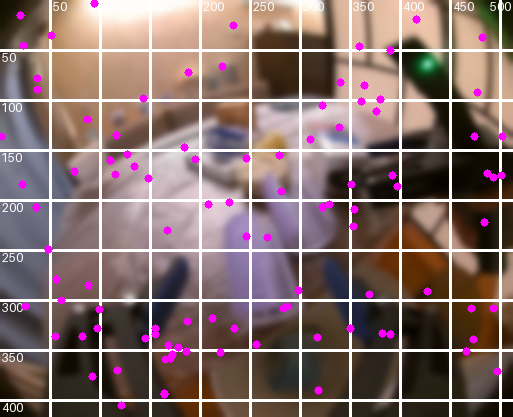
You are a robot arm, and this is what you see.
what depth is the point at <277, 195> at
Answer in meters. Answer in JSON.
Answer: {"estimate_m": 0.141}
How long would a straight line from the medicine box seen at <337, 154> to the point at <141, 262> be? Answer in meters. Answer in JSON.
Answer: {"estimate_m": 0.190}
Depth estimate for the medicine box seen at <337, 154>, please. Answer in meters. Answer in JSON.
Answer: {"estimate_m": 0.152}
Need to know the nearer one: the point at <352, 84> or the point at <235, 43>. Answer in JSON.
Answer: {"estimate": "point at <352, 84>"}
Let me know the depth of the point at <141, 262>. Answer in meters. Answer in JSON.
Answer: {"estimate_m": 0.145}
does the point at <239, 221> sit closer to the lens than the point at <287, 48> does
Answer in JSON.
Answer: {"estimate": true}
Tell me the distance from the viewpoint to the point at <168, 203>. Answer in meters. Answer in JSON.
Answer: {"estimate_m": 0.197}
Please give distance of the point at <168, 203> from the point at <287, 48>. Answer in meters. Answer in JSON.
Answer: {"estimate_m": 1.672}
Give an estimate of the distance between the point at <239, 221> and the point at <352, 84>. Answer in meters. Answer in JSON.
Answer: {"estimate_m": 1.087}
